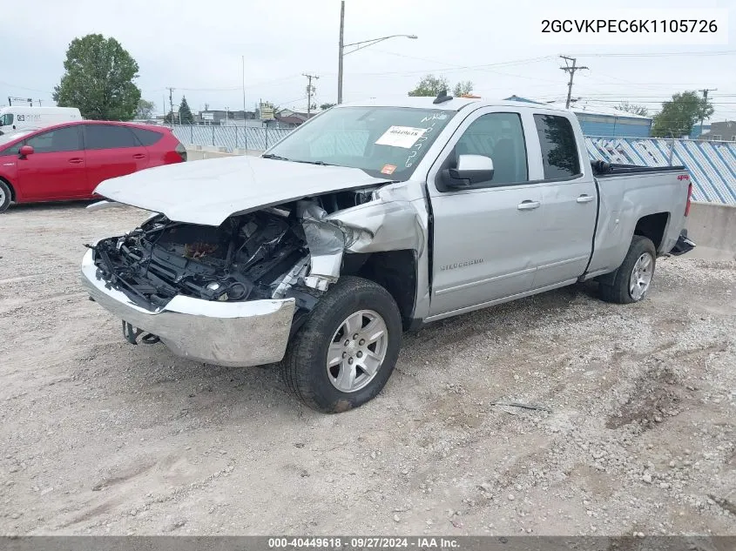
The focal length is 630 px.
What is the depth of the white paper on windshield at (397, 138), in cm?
440.2
